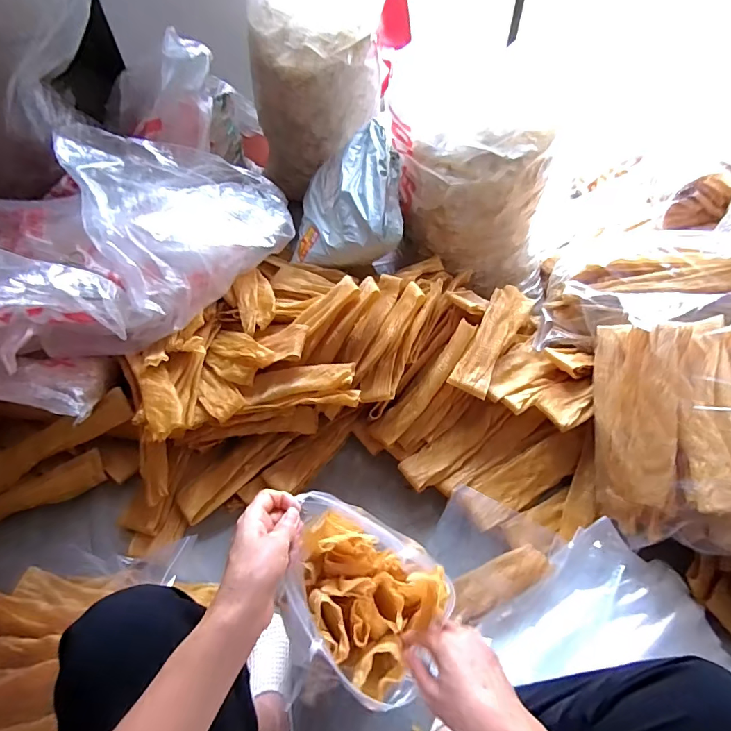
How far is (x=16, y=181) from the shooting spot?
983 millimetres

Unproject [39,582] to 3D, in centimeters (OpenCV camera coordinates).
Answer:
(-56.2, 37.7, 74.0)

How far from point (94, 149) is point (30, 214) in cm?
18.3

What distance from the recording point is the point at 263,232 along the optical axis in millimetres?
1027

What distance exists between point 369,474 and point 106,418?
556 mm

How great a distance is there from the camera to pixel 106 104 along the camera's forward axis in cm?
123.7

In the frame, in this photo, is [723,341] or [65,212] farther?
[65,212]

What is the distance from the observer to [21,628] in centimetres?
68.4

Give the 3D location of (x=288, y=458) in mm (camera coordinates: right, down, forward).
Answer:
(-156, 193, 886)

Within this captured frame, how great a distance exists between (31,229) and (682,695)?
46.19 inches

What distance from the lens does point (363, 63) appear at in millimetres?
1158

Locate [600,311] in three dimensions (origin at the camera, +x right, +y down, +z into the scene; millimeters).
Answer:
(480, -106, 908)

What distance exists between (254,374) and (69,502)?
461 mm

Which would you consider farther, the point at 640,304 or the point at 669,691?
the point at 640,304

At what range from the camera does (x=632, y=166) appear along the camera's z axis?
1.264m

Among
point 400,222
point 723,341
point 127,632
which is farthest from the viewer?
point 400,222

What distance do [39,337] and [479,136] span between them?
97.4 centimetres

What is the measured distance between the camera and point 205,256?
0.924m

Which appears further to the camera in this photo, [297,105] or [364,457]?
[297,105]

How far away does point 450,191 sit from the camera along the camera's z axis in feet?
3.246

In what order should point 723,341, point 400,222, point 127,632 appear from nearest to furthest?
1. point 127,632
2. point 723,341
3. point 400,222

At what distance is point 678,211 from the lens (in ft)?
3.427

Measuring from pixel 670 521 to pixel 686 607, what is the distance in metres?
0.149
